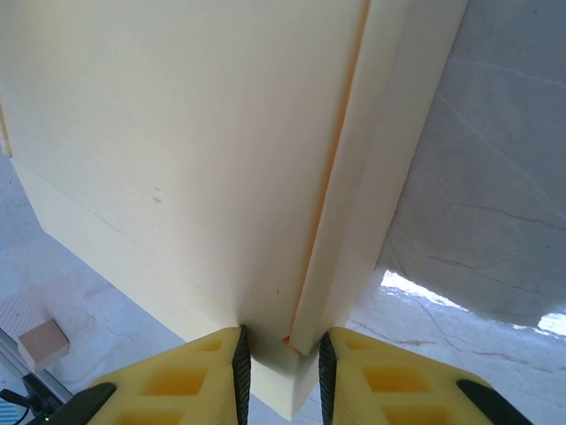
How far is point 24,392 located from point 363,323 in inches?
25.11

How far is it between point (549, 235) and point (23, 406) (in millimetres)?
613

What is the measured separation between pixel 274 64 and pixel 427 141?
0.155 feet

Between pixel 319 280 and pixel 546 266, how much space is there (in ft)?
0.18

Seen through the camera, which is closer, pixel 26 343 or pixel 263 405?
pixel 263 405

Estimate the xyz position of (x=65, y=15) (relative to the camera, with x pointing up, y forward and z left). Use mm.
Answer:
(53, 92, 57)

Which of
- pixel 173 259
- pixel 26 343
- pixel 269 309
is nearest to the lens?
pixel 269 309

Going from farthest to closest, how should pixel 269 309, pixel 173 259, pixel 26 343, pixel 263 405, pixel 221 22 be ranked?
pixel 26 343, pixel 263 405, pixel 173 259, pixel 269 309, pixel 221 22

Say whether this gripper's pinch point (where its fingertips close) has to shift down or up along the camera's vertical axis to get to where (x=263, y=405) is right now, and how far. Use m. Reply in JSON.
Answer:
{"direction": "down", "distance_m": 0.060}

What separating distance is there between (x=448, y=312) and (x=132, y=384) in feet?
0.28

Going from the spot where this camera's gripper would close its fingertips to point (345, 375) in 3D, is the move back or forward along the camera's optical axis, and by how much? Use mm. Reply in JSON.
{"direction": "back", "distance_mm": 29}

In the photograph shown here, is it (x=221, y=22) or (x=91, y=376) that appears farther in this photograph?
(x=91, y=376)

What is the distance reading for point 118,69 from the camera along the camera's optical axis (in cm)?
8.7

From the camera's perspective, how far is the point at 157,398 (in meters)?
0.06

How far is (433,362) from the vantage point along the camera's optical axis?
6.7 cm

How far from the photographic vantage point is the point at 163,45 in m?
0.07

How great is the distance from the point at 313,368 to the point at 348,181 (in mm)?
58

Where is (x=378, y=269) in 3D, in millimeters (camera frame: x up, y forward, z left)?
(-17, 108, -31)

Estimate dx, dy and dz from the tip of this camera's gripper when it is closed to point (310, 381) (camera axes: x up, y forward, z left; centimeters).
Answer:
(-1.4, 0.8, -0.8)

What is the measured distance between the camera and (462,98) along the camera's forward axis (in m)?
0.08

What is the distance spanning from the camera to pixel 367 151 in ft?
0.20

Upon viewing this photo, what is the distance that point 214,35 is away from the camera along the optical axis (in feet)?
0.22

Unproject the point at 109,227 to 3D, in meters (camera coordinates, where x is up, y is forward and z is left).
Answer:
(-0.005, 0.126, 0.062)

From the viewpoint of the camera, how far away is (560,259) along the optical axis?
8.0 centimetres

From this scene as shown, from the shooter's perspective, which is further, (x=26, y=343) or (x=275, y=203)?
(x=26, y=343)

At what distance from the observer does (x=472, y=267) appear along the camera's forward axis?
0.09 m

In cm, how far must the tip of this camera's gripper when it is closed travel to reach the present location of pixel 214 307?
2.3
